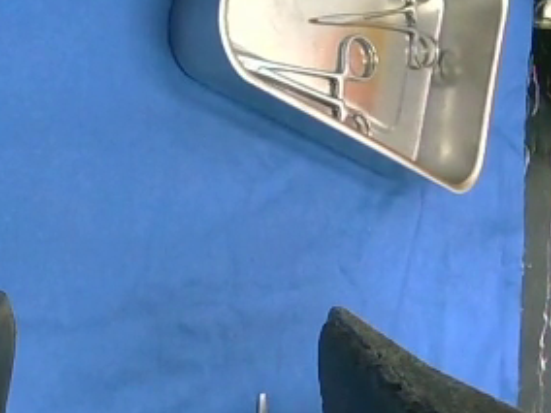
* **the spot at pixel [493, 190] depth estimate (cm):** 60
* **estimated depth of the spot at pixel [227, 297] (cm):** 40
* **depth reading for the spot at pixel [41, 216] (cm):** 31
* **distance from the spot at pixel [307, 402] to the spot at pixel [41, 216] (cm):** 21
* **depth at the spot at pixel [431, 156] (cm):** 52
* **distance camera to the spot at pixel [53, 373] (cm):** 32
